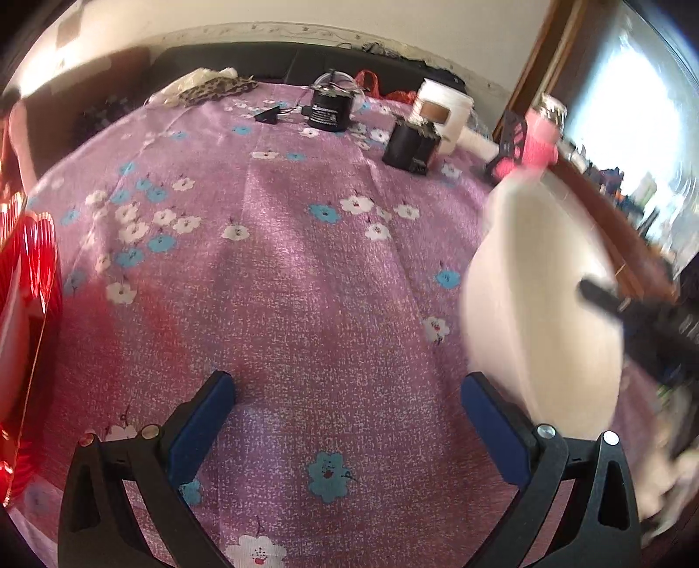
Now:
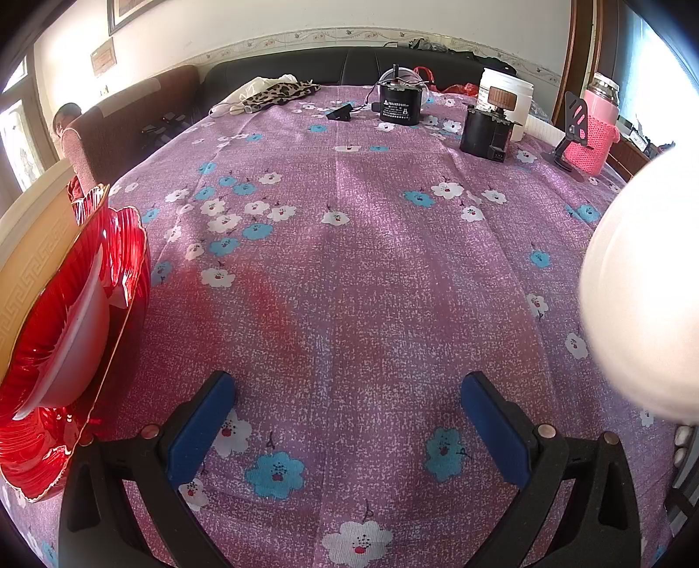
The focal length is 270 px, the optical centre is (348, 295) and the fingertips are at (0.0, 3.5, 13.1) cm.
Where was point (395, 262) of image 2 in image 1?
[287, 283]
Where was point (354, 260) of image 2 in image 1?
[247, 279]
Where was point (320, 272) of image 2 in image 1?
[212, 291]
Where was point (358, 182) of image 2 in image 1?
[265, 194]
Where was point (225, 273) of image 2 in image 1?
[128, 289]
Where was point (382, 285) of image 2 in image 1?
[271, 306]
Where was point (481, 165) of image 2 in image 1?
[400, 178]
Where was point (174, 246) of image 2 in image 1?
[87, 254]
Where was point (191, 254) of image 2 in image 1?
[99, 265]
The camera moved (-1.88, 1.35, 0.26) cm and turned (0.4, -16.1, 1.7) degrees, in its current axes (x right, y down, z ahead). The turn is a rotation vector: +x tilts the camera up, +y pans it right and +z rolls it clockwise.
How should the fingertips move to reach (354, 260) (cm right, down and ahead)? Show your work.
Same point in image 1: (247, 279)
Lens distortion: too large to triangulate
Depth ≈ 15.5 cm
Right of the camera = (x - centre x) * depth / focal length = (354 - 348) * 15.5 / 270 = 0.3 cm
Down from the camera = (y - centre y) * depth / focal length = (260 - 295) * 15.5 / 270 = -2.0 cm
From the fingertips = (right, down, depth) - fingertips = (0.3, -2.0, 15.5) - (0.0, 3.5, 13.1) = (0.3, -5.5, 2.4) cm
Would closing now pinch that exact spot? no
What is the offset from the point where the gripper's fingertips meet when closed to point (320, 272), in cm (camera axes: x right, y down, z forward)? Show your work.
Same point in image 1: (212, 291)
Lens distortion: small
With the camera's turn undone = (212, 291) rotated by (-0.4, 16.1, -1.7) degrees = (297, 296)
Shift in y = 296 - 272 = 24 px
Pixels from centre = 296 - 295 = 1 px
Depth = (focal length * move down - pixels from centre * move ahead) / shift = (270 * 1.35 - 1 * 0.26) / 24 = (364.5 - 0.26) / 24 = 364.24 / 24 = 15.2 cm
Right of the camera = (x - centre x) * depth / focal length = (320 - 348) * 15.2 / 270 = -1.6 cm
Down from the camera = (y - centre y) * depth / focal length = (272 - 295) * 15.2 / 270 = -1.3 cm
From the fingertips = (right, down, depth) - fingertips = (-1.6, -1.3, 15.2) - (0.0, 3.5, 13.1) = (-1.6, -4.8, 2.1) cm
Would closing now pinch that exact spot? no
